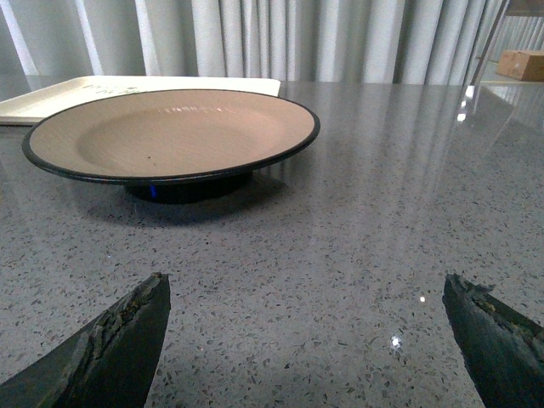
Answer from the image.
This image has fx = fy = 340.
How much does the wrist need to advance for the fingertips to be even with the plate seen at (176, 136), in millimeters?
244 mm.

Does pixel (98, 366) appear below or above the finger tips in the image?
Below.

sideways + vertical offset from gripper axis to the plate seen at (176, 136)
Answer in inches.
Left 4.0 in; down 1.4 in.

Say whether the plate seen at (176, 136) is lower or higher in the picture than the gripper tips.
Higher.

